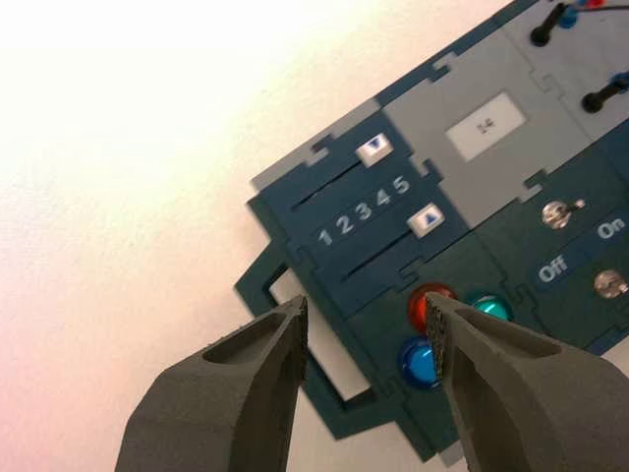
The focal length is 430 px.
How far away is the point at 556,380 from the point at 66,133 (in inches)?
17.05

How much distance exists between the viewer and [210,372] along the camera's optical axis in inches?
3.40

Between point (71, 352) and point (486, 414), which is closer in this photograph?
point (486, 414)

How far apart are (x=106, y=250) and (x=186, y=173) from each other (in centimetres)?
9.6

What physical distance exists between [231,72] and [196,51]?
0.127 ft

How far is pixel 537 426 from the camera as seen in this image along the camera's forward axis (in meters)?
0.072

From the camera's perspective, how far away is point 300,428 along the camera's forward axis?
1.144 feet

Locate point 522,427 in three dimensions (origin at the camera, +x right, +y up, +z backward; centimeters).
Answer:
(3.9, -3.6, -7.7)

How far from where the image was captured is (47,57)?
1.326 feet

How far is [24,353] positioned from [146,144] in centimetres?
20.9

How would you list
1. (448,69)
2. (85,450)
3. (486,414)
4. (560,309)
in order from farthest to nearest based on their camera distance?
1. (85,450)
2. (448,69)
3. (560,309)
4. (486,414)

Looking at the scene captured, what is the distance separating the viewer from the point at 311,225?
10.91 inches

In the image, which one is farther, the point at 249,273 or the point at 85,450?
the point at 85,450

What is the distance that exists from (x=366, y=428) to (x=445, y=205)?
15.0 centimetres

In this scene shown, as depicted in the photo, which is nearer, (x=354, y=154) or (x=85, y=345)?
(x=354, y=154)

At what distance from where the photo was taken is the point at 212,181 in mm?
378

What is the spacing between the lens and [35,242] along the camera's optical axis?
1.267ft

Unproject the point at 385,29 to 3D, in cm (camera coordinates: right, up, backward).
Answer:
(6.4, 18.5, -37.9)

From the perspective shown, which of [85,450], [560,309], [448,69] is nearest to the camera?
[560,309]

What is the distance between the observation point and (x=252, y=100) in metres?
0.383

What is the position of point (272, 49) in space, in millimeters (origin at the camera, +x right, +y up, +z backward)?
(-37, 168, -386)

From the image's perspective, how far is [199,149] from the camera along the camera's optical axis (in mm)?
382
